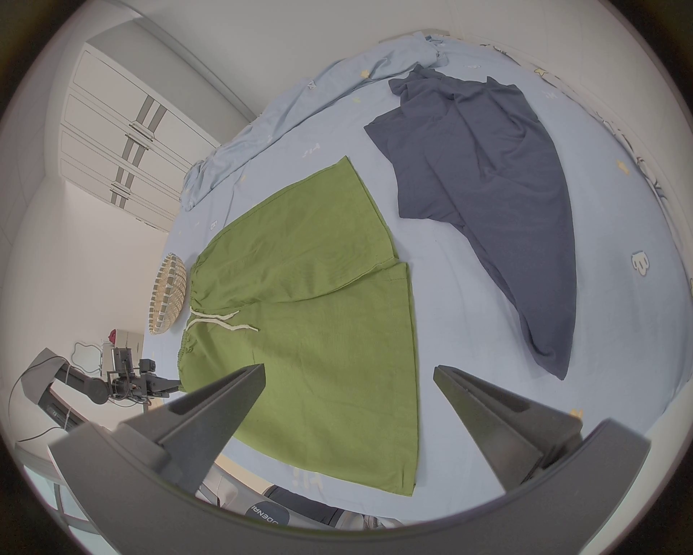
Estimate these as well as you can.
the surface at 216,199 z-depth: 61.3cm
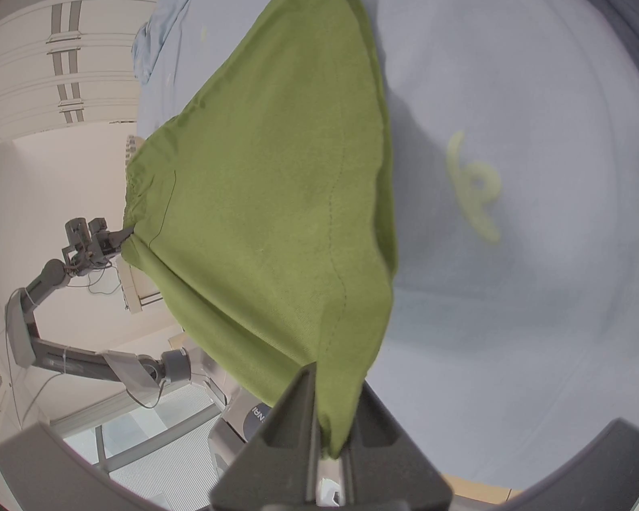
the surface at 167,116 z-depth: 35.3cm
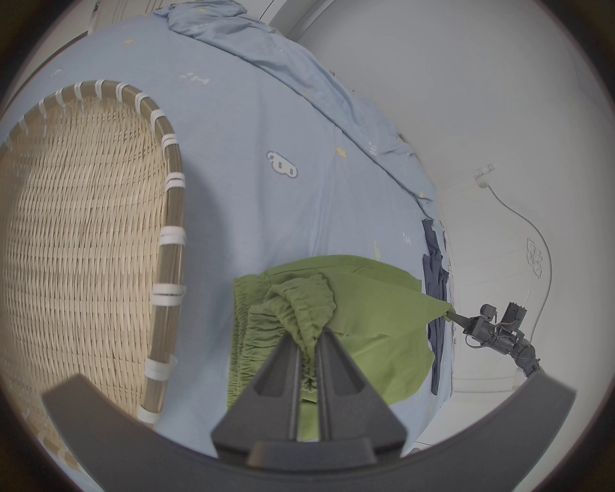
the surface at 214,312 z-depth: 12.8cm
